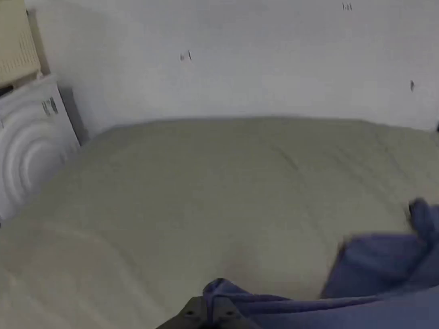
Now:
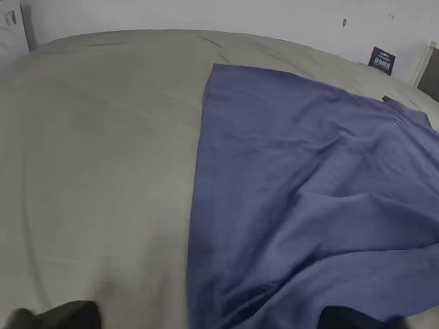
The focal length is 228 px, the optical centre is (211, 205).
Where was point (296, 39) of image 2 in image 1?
[364, 114]
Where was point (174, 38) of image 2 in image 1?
[236, 148]
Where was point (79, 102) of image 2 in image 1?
[139, 312]
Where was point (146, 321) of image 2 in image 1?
out of view
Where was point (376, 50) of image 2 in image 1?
out of view
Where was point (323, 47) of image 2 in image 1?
[392, 118]
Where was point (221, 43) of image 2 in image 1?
[293, 156]
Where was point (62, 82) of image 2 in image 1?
[112, 250]
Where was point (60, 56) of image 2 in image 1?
[107, 175]
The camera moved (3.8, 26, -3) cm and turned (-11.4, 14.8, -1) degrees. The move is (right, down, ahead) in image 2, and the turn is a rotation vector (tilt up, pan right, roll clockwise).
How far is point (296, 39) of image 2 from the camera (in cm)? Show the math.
Same point in image 1: (364, 114)
Lens distortion: too large to triangulate
Estimated depth ≈ 85.5 cm
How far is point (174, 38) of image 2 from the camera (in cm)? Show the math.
Same point in image 1: (236, 148)
Lens distortion: too large to triangulate
Estimated depth ≈ 60.6 cm
